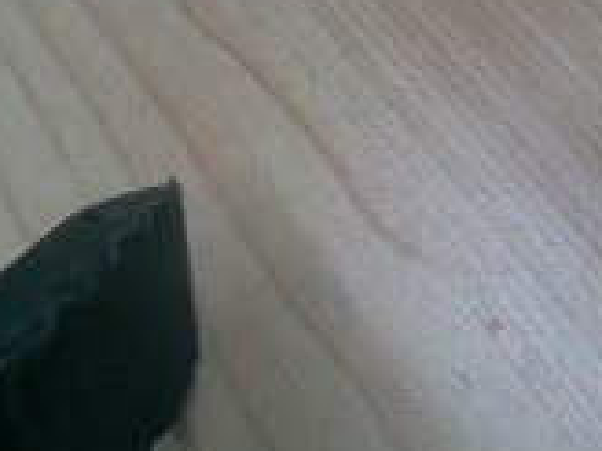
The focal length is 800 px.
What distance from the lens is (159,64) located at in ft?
0.411

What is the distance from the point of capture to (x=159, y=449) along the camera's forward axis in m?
0.101

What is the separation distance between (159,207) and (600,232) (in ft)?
0.182

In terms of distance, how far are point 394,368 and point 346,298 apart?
1.1 centimetres

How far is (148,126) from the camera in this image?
121 millimetres

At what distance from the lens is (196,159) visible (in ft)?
0.383

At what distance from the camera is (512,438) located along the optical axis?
9.3 cm

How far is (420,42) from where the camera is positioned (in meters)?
0.119

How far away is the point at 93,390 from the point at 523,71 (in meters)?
0.074

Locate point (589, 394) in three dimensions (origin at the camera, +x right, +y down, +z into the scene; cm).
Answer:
(3.5, 2.1, 9.3)

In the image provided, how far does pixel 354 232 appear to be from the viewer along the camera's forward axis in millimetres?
108

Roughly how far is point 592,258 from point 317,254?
36 mm

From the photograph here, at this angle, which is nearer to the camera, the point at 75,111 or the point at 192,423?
the point at 192,423

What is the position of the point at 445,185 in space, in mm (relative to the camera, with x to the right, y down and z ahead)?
(20, -6, 108)

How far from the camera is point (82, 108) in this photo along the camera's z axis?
124 mm

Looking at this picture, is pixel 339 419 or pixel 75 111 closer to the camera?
pixel 339 419

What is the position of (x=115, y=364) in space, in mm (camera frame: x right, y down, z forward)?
(-16, 12, 77)

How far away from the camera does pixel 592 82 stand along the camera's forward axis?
0.362ft

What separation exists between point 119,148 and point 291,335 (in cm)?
3.8
